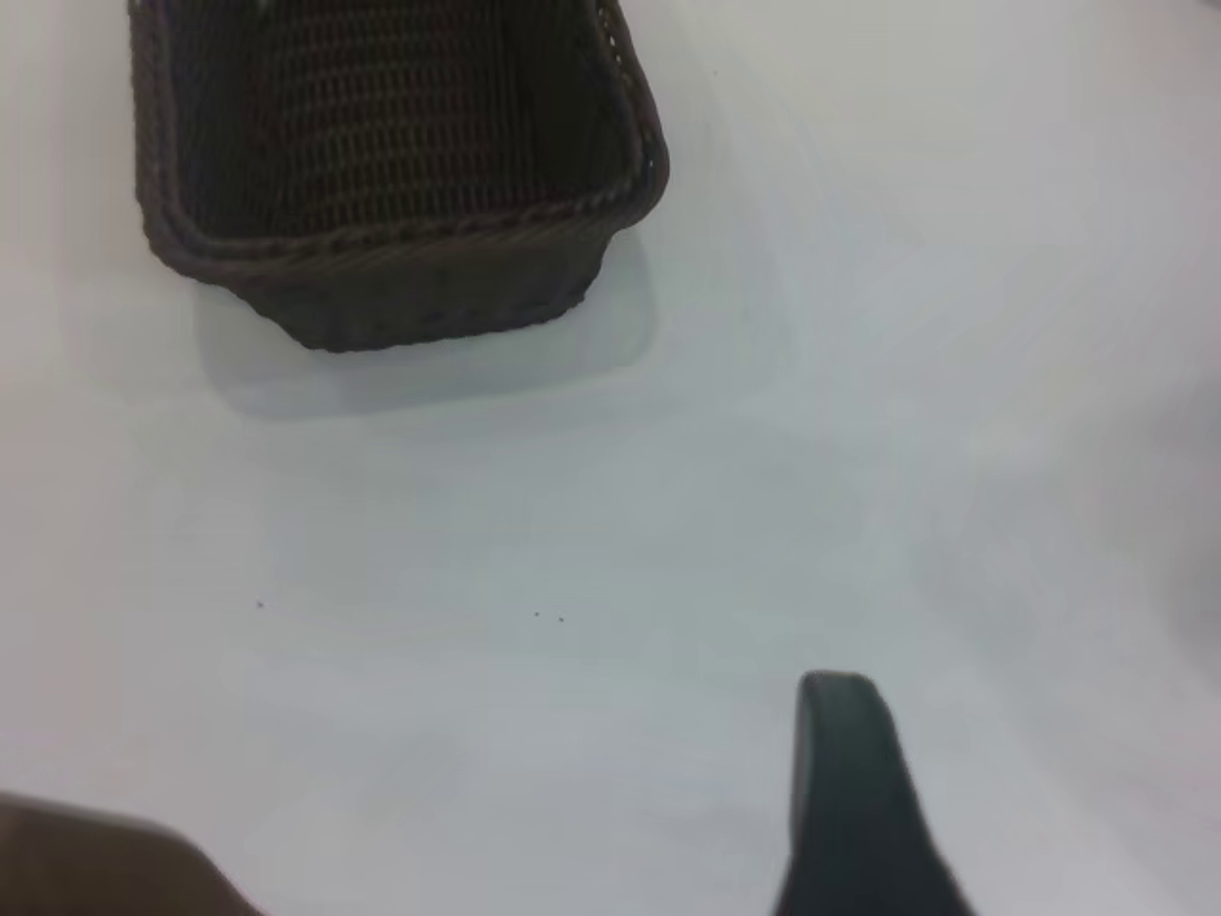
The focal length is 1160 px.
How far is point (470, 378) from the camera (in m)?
0.516
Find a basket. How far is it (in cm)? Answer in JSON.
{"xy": [392, 182], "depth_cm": 55.9}
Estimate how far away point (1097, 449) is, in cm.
52.0
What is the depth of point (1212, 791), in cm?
44.4
